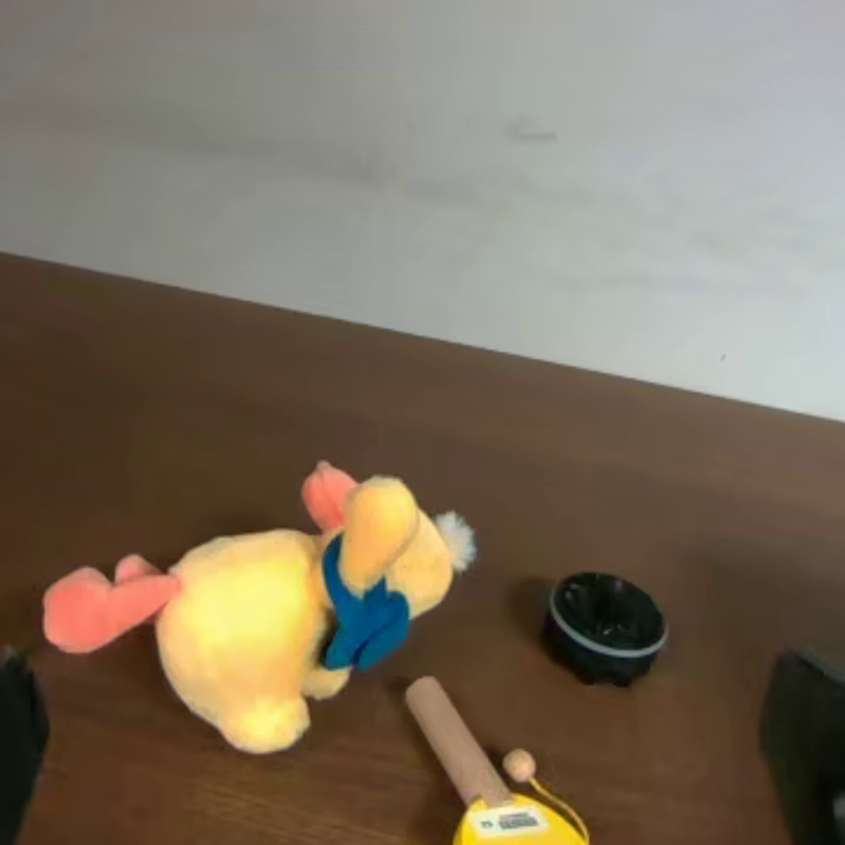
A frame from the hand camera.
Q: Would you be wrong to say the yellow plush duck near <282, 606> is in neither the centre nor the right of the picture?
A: No.
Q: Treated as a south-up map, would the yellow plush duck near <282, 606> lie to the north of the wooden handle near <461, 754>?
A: No.
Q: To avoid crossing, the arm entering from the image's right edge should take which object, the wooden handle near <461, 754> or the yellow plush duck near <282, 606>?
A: The wooden handle.
